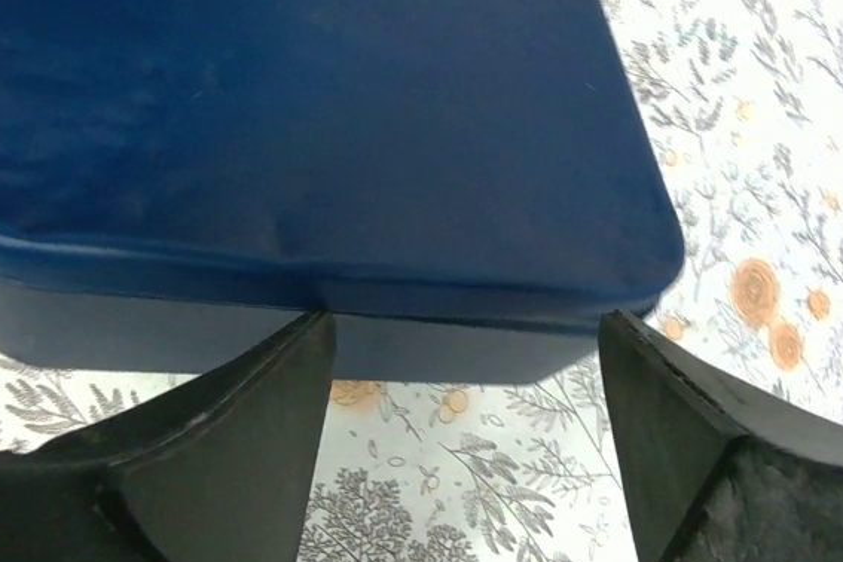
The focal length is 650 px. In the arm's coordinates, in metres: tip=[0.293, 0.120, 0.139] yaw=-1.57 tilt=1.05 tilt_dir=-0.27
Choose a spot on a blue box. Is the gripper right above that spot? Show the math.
Blue box: pixel (286, 115)
Spot straight below the gripper: (450, 323)
Error right in the picture ≈ -0.040 m
Error up in the picture ≈ 0.050 m
Picture right, in the arm's axes = (cos(yaw), sin(yaw)) = (cos(-1.57), sin(-1.57)) = (0.001, -1.000)
Picture up, in the arm's axes = (-sin(yaw), cos(yaw)) = (1.000, 0.001)
Move = error right · picture right + error up · picture up = -0.040 · (0.001, -1.000) + 0.050 · (1.000, 0.001) = (0.050, 0.040) m
Target = tip + move = (0.293, 0.120) + (0.050, 0.040) = (0.343, 0.160) m
Distance to move = √(0.050² + 0.040²) = 0.064 m
Lined up (within 0.02 m)? 0.064 ≥ 0.02, so no
